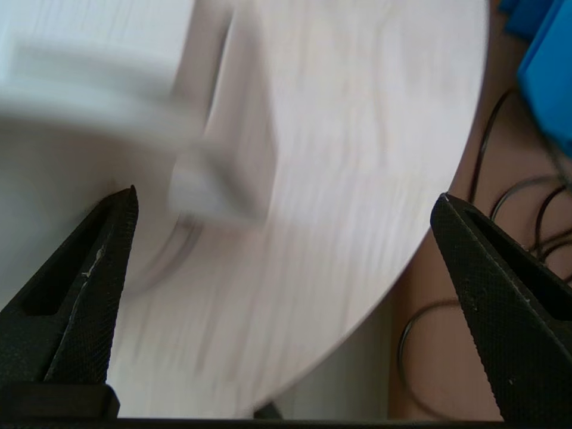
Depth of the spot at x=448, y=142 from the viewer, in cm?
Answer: 23.1cm.
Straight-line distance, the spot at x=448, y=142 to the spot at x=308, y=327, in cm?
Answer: 13.5cm.
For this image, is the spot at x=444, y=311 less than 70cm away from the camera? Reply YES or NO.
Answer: YES.
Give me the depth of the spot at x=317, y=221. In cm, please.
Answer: 22.6cm.
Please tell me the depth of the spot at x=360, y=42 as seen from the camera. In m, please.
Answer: 0.243m.
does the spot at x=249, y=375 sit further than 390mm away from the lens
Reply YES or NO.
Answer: NO.
